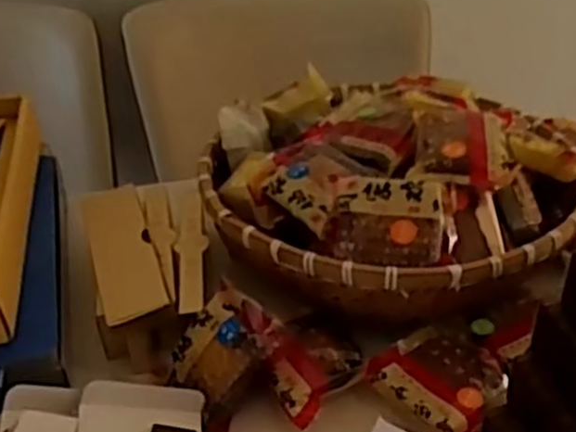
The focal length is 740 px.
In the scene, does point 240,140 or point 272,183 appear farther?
point 240,140

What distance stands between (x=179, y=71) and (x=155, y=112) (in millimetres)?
67

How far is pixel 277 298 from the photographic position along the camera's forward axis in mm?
642

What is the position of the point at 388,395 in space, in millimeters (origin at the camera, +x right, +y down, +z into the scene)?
(76, 137, 551)

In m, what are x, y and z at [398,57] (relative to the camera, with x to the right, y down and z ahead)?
(0.166, -0.238, 1.104)

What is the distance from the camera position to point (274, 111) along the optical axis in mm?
761

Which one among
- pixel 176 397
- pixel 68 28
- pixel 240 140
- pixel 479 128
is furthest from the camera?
pixel 68 28

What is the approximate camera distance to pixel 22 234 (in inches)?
24.85

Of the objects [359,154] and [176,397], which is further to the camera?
[359,154]

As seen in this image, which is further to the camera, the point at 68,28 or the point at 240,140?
the point at 68,28

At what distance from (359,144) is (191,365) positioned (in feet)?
0.76

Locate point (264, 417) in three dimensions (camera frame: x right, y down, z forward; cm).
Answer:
(-1.7, 15.4, 56.4)

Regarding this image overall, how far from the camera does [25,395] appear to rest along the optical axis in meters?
0.51

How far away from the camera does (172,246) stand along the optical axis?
672mm

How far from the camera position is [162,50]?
106.0 centimetres

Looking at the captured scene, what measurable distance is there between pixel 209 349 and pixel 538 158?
0.33m

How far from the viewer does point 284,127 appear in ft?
2.46

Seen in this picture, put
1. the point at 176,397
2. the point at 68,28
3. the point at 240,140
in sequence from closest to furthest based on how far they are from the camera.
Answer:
the point at 176,397
the point at 240,140
the point at 68,28

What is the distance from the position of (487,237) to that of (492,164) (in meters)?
0.06

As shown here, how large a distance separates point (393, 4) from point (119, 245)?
2.074 ft

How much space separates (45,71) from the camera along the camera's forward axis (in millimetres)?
1034

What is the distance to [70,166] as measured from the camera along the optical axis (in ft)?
3.47

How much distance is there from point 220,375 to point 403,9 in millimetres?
711
